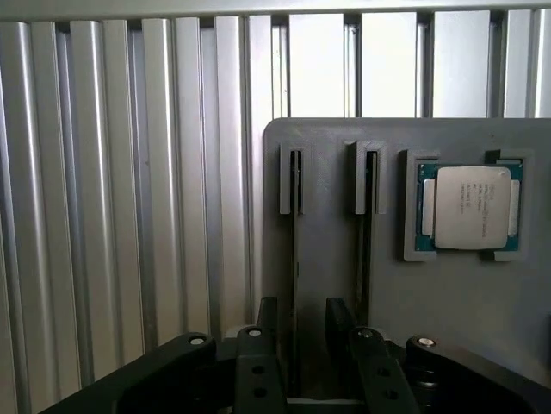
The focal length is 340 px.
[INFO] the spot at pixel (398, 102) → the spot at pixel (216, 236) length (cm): 12.7
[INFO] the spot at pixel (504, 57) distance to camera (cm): 18.6
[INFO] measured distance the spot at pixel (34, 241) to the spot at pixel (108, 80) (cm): 10.4
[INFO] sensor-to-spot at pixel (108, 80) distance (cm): 19.0
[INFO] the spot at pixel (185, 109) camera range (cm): 19.1
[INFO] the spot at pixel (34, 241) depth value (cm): 19.8
